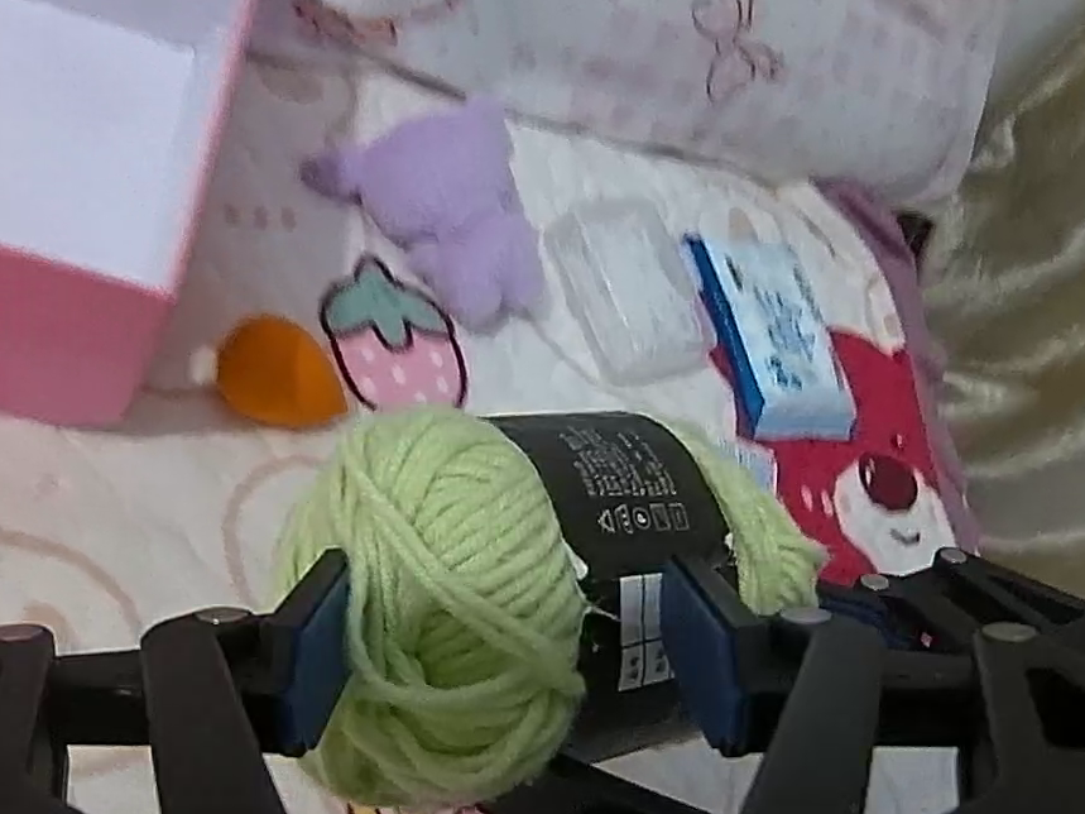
1. If the image were spun half a turn in its own plane, would the orange sponge lie to the left or right of the purple plush?
a: left
b: right
b
2. A curtain drawn across the picture starting from the left side would cover which first, the green yarn ball or the orange sponge?
a: the orange sponge
b: the green yarn ball
a
3. If the gripper is at the image centre, which way, right or left, must it move in the image to reach the blue tissue pack?
a: left
b: right
b
4. Zoomed in at the bottom of this image and scrolling up, which of the orange sponge or the purple plush comes into view first?
a: the purple plush
b: the orange sponge
b
5. Using a camera frame where z increases straight out from the lens, is the z value of the green yarn ball larger than that of the orange sponge?
a: no
b: yes
a
6. In a mirrored copy of this image, which would be further right, the purple plush or the blue tissue pack?
a: the purple plush
b: the blue tissue pack
a
